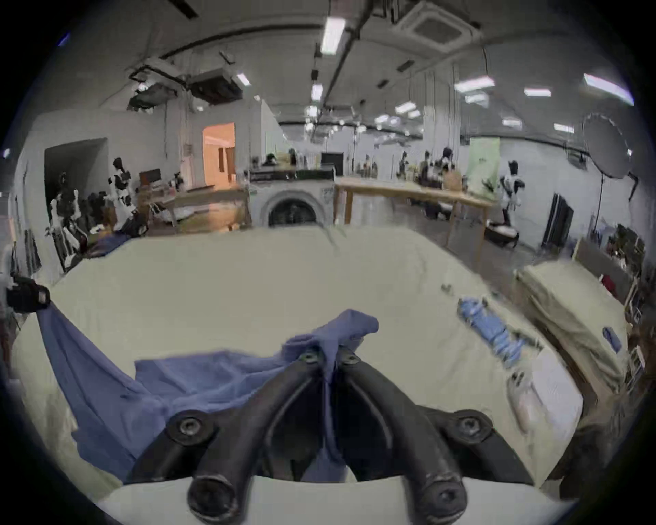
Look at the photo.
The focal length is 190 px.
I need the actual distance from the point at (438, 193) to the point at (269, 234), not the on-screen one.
4.6 feet
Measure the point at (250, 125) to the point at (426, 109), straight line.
18.9 feet
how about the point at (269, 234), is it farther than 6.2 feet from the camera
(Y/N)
N
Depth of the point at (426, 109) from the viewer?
15.1 feet
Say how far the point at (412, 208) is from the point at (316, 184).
13.1 feet
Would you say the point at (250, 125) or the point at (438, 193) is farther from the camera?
the point at (250, 125)
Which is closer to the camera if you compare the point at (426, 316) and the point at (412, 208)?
the point at (426, 316)
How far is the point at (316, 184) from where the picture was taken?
4.0 feet
